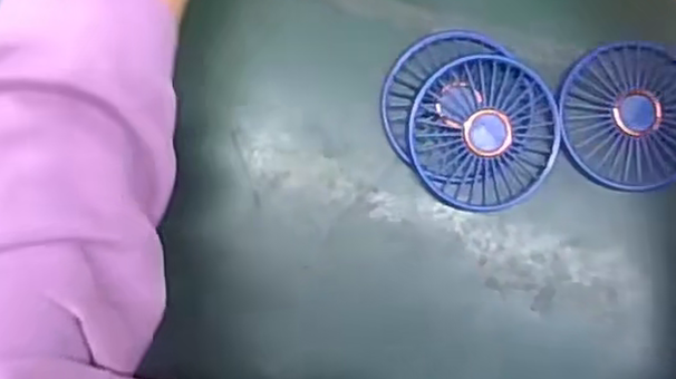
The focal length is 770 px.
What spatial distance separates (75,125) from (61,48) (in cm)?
3.4

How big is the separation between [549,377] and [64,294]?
287mm

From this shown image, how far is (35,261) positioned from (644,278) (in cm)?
32.8

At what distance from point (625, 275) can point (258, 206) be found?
0.716ft

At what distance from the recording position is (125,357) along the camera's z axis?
11.29 inches

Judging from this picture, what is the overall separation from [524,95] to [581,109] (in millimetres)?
36

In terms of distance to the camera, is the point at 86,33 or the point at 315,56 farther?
the point at 315,56

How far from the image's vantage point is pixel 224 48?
45.7 centimetres

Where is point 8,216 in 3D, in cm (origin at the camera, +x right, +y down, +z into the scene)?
(-11.8, 1.0, 28.6)

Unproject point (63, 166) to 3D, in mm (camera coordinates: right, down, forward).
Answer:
(-108, -9, 311)

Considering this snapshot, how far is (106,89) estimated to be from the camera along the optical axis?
335mm

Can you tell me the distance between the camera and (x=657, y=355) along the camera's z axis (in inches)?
17.34

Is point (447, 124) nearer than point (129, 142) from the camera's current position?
No

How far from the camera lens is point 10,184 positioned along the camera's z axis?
0.296 meters

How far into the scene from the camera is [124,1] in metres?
0.339

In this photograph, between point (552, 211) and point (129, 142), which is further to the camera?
point (552, 211)

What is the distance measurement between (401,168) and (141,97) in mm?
161

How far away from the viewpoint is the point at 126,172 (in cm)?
33.4

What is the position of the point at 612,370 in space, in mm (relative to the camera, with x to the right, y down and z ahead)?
(160, 105, 445)

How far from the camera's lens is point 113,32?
1.101ft

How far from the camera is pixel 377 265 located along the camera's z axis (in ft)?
1.485
